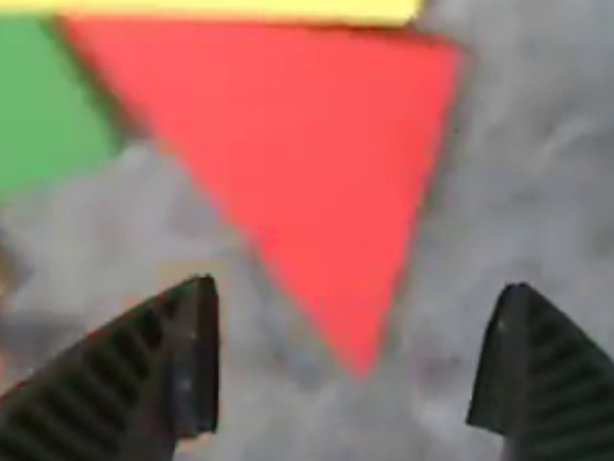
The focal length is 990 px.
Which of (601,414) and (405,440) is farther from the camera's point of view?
(405,440)

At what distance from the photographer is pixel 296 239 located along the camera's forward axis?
181mm

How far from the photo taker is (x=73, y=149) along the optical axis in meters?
0.169

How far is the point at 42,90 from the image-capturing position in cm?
16.3

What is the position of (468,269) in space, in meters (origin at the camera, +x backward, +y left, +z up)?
(-0.189, -0.030, -0.007)

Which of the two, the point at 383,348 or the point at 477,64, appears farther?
the point at 383,348

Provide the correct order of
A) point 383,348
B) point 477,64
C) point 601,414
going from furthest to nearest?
1. point 383,348
2. point 477,64
3. point 601,414

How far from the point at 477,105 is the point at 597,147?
0.075 ft

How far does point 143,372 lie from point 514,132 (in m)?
0.089

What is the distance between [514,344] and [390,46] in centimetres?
6.4

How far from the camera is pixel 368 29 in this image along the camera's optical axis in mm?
163

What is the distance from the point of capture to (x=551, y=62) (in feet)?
0.550

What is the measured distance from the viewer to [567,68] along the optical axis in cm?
16.8

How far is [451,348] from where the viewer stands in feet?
0.654

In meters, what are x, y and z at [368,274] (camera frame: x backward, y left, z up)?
(-0.185, -0.011, -0.008)

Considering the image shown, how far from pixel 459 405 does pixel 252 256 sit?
5.4 centimetres

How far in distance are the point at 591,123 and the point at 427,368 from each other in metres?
0.059

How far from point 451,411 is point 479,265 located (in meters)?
0.036

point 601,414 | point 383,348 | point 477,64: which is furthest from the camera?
point 383,348

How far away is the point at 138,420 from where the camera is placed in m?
0.104

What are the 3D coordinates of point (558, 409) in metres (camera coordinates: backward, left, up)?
(-0.105, -0.025, -0.018)

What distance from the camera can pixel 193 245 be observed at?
7.36 inches
